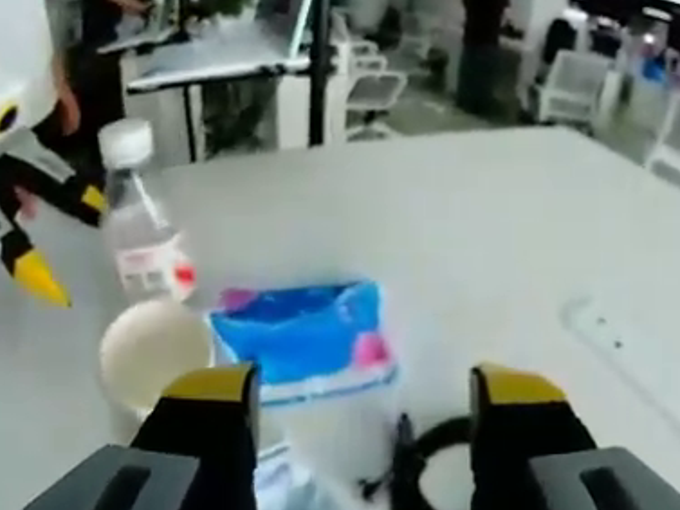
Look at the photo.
1. Is the camera closer to pixel (x=210, y=361) than to pixel (x=383, y=163)?
yes
2. How far apart, point to point, are pixel (x=383, y=163) and pixel (x=597, y=186), in meters? Leave out the unit.
0.389
3. is pixel (x=421, y=179) nearer to camera compared to pixel (x=588, y=168)
yes
4. What distance separates pixel (x=428, y=6) from the camera, in meters? Leave out the unit.
3.401
5. So which is further, pixel (x=284, y=429) or pixel (x=597, y=186)?
pixel (x=597, y=186)
